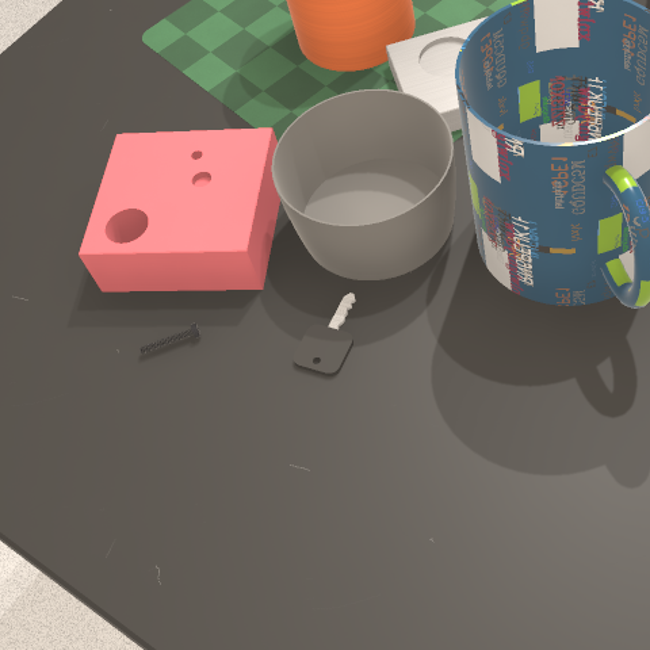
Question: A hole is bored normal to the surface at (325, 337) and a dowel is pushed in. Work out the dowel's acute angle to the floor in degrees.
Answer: 90°

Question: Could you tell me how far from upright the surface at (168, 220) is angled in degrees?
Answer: 90°

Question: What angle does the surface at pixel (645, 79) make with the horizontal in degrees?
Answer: 90°

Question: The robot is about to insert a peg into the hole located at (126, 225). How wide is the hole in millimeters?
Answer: 23 millimeters

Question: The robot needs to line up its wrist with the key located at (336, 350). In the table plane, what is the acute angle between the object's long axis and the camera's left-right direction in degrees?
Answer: 65°

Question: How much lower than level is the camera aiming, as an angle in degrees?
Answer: 54°

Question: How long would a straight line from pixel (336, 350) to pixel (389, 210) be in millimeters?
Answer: 87 millimeters

